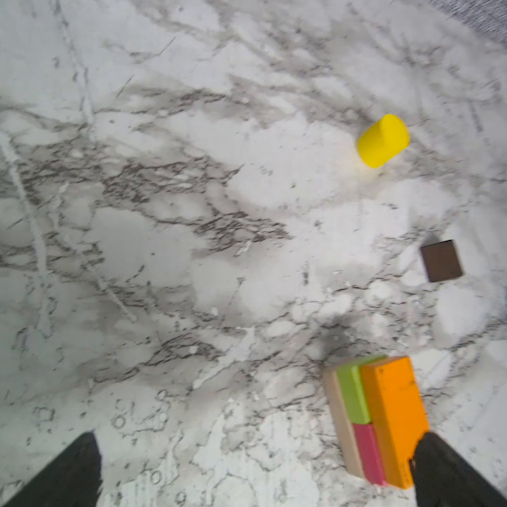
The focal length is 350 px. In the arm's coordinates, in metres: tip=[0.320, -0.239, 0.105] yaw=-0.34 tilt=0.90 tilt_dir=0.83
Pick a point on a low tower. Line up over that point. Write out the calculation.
Low tower: pixel (375, 420)
Going straight down, the gripper lands at: (166, 423)
Offset right in the image ≈ 0.105 m
Offset up in the image ≈ 0.000 m
Image right, in the arm's axes = (cos(yaw), sin(yaw)) = (cos(-0.34), sin(-0.34)) = (0.943, -0.333)
Image up, in the arm's axes = (-sin(yaw), cos(yaw)) = (0.333, 0.943)
Move = offset right * image right + offset up * image up = 0.105 * (0.943, -0.333) + 0.000 * (0.333, 0.943) = (0.099, -0.035) m
New position = tip + move = (0.320, -0.239) + (0.099, -0.035) = (0.419, -0.274) m
Length of the move = sqrt(0.099^2 + (-0.035)^2) = 0.105 m
Lined up before the move (within 0.02 m)? 0.105 >= 0.02, so no
